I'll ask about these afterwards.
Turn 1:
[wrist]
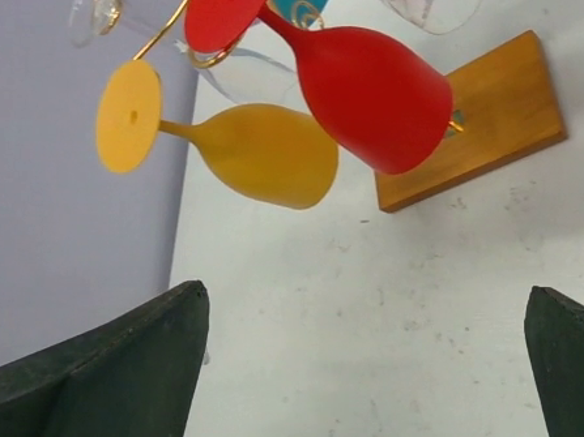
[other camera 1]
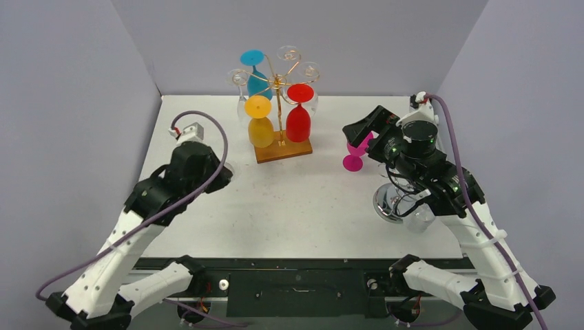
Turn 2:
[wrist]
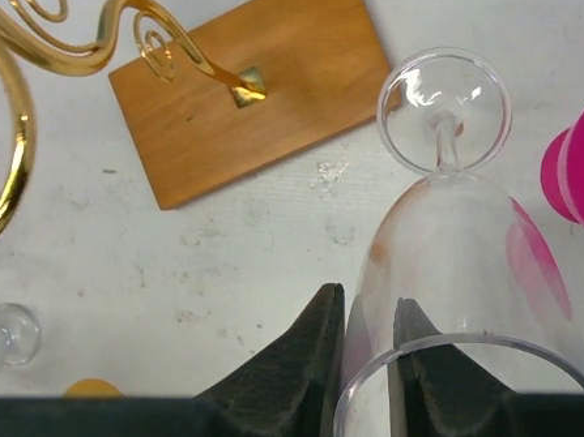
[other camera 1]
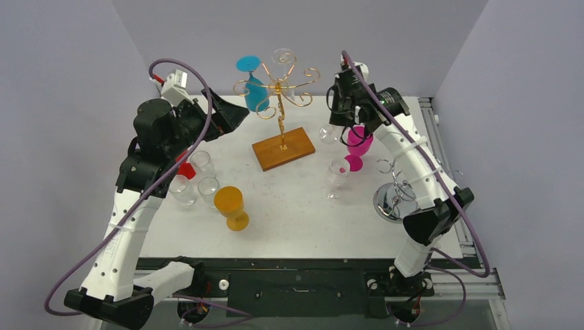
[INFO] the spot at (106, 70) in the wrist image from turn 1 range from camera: 36 in
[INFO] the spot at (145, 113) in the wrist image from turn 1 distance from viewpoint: 15 in
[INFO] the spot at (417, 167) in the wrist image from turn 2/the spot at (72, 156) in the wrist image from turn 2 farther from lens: the spot at (72, 156) in the wrist image from turn 2
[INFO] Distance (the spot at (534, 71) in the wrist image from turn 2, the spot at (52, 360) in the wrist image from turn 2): 19 in
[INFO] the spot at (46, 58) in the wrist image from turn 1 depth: 34 in
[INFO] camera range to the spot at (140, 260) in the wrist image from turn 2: 20 in
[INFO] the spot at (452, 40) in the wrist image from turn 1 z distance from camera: 25 in
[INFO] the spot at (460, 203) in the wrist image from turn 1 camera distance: 22 in
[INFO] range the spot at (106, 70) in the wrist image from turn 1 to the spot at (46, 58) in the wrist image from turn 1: 3 in
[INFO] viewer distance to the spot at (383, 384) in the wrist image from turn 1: 23 in
